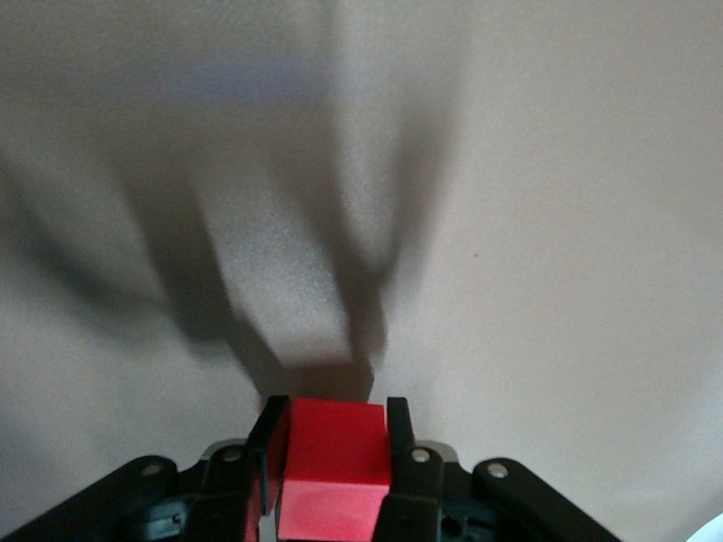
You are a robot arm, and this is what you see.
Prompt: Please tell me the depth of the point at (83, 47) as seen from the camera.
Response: around 8.8 centimeters

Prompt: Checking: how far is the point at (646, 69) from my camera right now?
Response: around 11.4 centimeters

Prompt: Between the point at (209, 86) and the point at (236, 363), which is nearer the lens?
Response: the point at (209, 86)

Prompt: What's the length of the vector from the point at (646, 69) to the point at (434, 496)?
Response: around 12.0 centimeters

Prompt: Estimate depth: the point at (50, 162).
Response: around 10.0 centimeters

